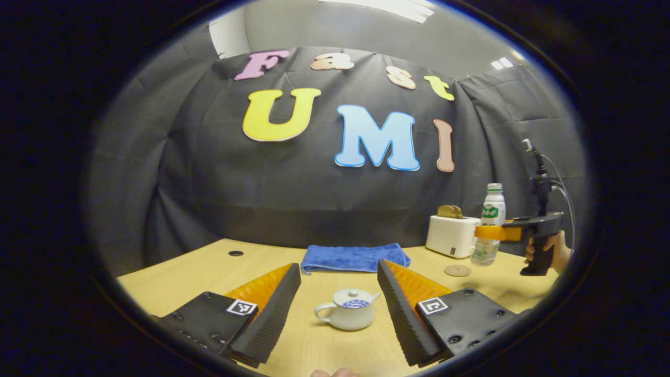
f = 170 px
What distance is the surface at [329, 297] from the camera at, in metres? Approximately 0.324 metres.
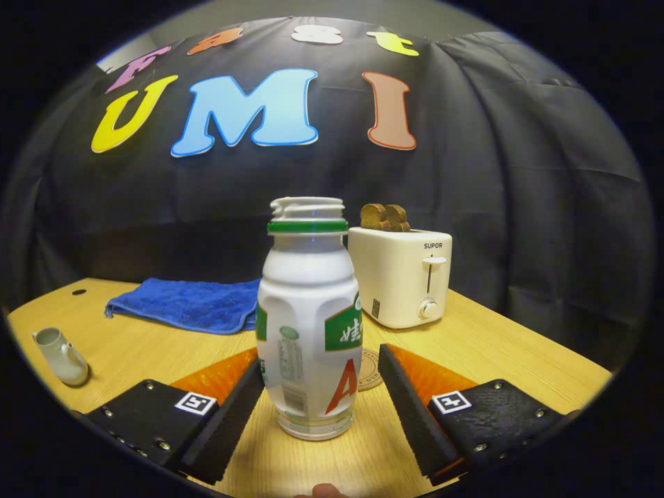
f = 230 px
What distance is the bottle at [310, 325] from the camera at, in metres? Approximately 0.085 metres.
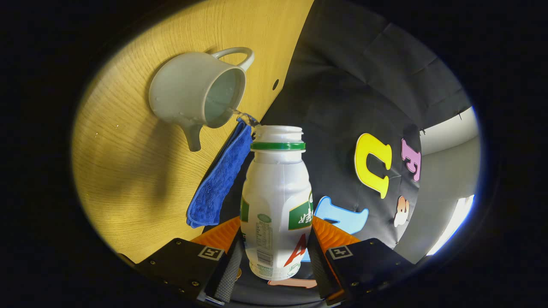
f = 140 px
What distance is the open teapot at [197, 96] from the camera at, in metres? Approximately 0.068 metres.
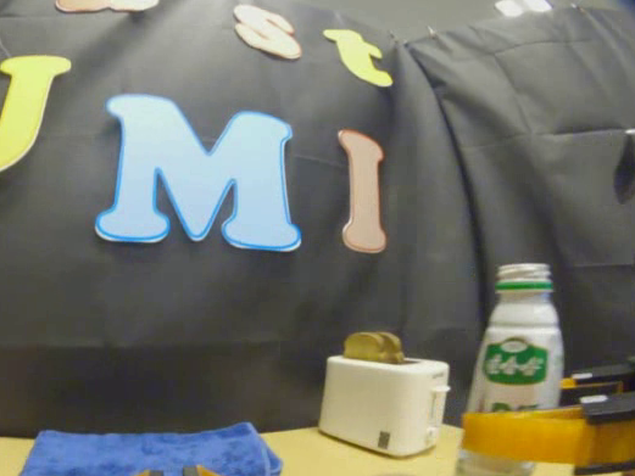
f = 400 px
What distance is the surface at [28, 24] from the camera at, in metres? Approximately 0.623 metres.
